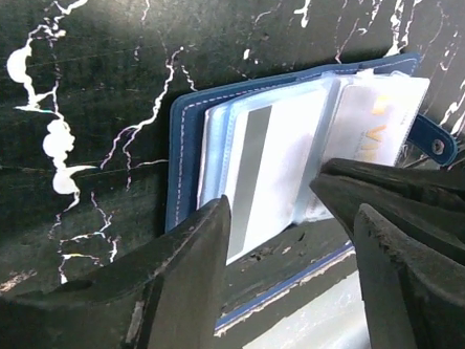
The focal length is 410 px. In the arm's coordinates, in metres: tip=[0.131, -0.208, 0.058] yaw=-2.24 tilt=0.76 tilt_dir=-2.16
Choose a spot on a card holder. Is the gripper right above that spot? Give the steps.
Card holder: pixel (190, 107)
Spot straight below the gripper: (237, 158)
Offset right in the picture ≈ -0.011 m
Offset up in the picture ≈ 0.028 m
Picture right, in the arm's axes = (cos(yaw), sin(yaw)) = (cos(-2.24), sin(-2.24)) = (-0.620, -0.784)
Picture up, in the arm's axes = (-sin(yaw), cos(yaw)) = (0.784, -0.620)
Move = offset right × picture right + offset up × picture up = -0.011 × (-0.620, -0.784) + 0.028 × (0.784, -0.620) = (0.029, -0.009) m
New position = tip + move = (0.131, -0.208) + (0.029, -0.009) = (0.160, -0.217) m
Distance to move = √(0.029² + (-0.009)²) = 0.030 m
Lined up (within 0.02 m)? 0.030 ≥ 0.02, so no
